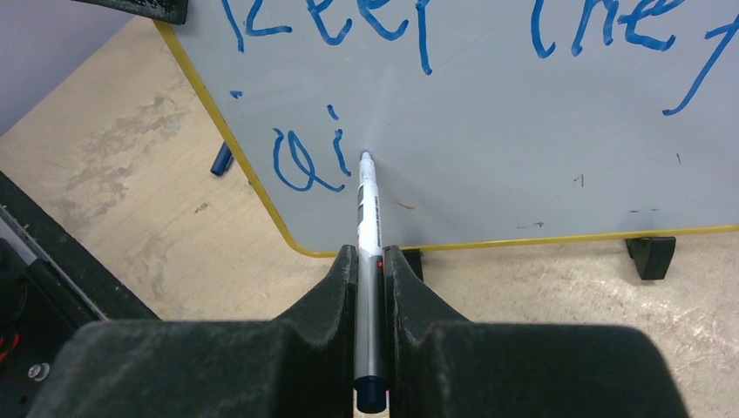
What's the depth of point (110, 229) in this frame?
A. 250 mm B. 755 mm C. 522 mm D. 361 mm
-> D.
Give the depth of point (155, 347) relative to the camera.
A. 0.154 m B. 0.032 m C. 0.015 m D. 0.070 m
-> B.
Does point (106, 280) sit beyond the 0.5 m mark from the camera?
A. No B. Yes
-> A.
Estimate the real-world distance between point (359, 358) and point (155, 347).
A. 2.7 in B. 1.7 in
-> A.
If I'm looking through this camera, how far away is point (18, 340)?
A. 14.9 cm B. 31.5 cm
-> B.
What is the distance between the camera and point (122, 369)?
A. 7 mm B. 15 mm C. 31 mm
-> C.
